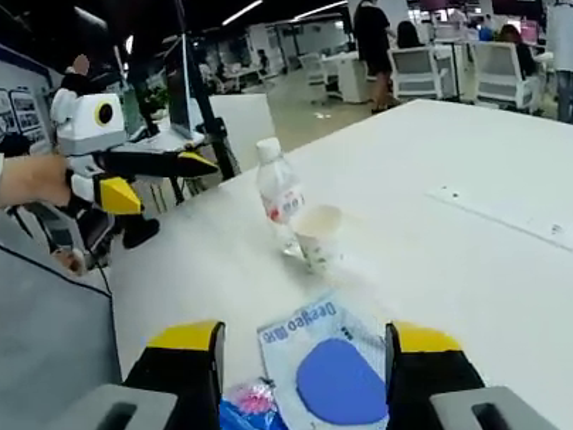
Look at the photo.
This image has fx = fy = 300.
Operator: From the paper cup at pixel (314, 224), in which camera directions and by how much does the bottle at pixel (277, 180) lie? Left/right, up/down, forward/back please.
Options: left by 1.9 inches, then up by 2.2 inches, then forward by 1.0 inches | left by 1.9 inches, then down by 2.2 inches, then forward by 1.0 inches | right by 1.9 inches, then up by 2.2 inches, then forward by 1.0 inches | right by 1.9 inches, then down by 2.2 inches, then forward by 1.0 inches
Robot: left by 1.9 inches, then up by 2.2 inches, then forward by 1.0 inches
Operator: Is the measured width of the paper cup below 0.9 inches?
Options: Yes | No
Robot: No
